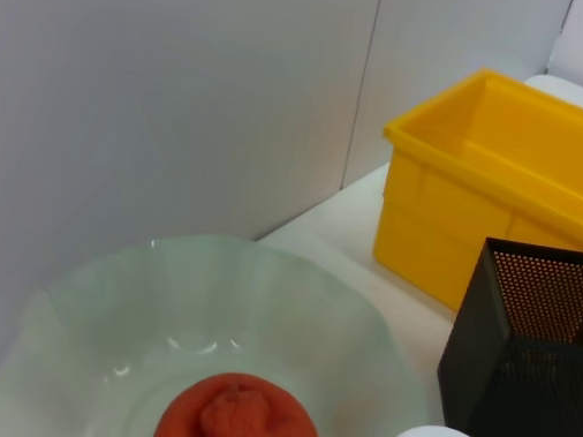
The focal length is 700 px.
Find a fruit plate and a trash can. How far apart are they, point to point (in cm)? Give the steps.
Fruit plate: at (103, 322), depth ≈ 41.1 cm
Trash can: at (471, 185), depth ≈ 43.2 cm
Difference in the image plane ≈ 23.5 cm
Depth difference = 43.2 − 41.1 = 2.1 cm
Straight-line distance = √(difference in the image plane² + depth difference²) = √(23.5² + 2.1²) = 23.6 cm
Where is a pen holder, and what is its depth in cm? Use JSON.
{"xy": [540, 344], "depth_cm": 33.2}
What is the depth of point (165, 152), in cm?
42.0
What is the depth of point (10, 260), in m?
0.373
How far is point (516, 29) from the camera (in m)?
0.733
